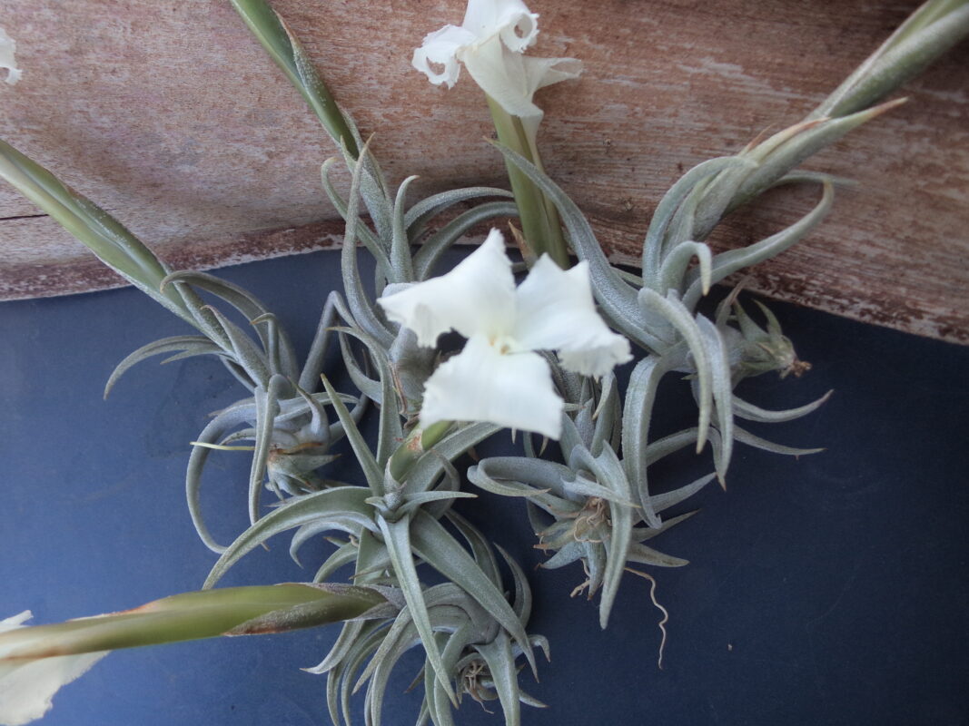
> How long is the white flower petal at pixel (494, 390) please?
2.6 cm.
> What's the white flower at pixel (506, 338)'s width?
4.8 cm.
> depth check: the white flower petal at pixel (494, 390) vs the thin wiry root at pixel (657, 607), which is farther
The thin wiry root.
